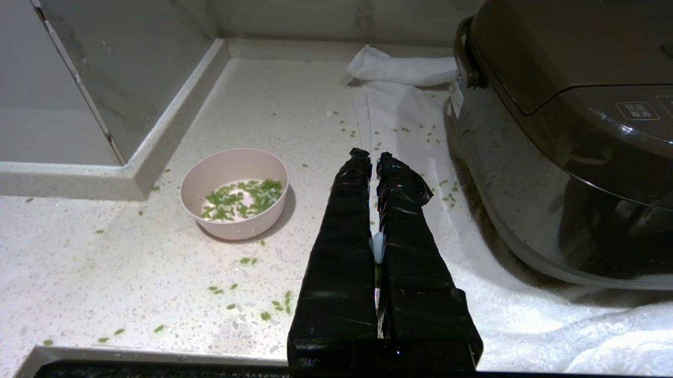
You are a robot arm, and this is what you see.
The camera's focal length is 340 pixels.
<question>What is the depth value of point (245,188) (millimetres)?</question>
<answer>approx. 432 millimetres</answer>
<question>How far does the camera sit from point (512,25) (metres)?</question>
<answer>approx. 0.318 metres</answer>
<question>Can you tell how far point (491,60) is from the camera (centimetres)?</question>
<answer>approx. 34.5 centimetres</answer>
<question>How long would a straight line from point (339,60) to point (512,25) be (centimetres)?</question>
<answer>approx. 43.7 centimetres</answer>
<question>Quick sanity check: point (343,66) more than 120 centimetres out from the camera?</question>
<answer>nope</answer>
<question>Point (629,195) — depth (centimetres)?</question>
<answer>approx. 22.9 centimetres</answer>
